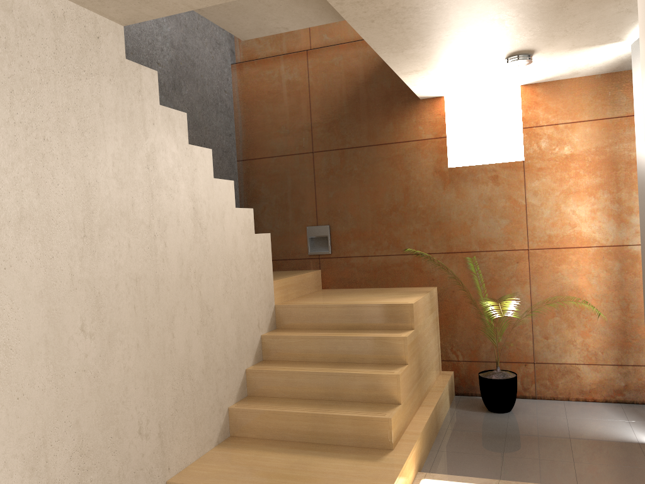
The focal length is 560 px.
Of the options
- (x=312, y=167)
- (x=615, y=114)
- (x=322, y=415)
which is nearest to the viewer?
(x=322, y=415)

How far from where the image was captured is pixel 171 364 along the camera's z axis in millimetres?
2992

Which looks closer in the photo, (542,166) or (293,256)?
(542,166)

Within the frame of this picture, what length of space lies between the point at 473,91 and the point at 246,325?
2.64 meters

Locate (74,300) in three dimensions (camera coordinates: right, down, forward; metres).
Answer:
(-1.06, 0.25, 2.39)

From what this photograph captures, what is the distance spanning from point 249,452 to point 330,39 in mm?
3643

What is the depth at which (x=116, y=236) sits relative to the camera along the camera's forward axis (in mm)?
2645

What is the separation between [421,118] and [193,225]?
2386mm

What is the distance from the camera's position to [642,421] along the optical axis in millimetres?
3892

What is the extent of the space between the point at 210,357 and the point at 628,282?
3.15 m

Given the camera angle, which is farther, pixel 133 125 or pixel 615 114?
pixel 615 114

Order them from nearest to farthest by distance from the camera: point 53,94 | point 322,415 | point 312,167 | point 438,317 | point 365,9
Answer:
point 53,94
point 365,9
point 322,415
point 438,317
point 312,167

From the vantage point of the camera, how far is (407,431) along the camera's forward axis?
134 inches

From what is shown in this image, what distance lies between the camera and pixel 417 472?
3.22 metres

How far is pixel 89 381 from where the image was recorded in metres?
2.45

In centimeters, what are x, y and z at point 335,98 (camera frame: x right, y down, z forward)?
(12, -129, 502)

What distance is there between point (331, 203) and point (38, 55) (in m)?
3.08

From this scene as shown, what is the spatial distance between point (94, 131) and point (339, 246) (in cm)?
283

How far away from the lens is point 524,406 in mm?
4355

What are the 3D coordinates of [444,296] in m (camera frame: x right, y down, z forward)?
(1.03, 0.46, 4.74)

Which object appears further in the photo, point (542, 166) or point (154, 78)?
point (542, 166)

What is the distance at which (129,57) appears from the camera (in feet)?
13.1

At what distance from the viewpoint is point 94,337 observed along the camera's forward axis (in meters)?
2.48
